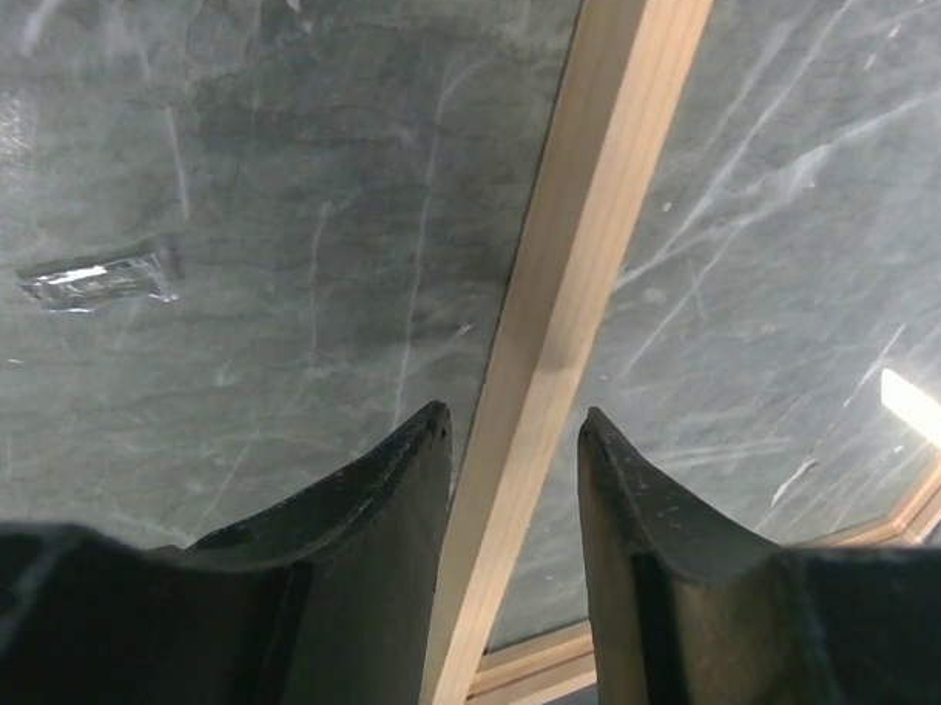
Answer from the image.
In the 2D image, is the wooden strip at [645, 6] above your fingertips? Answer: Yes
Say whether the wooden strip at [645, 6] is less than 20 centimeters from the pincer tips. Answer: Yes
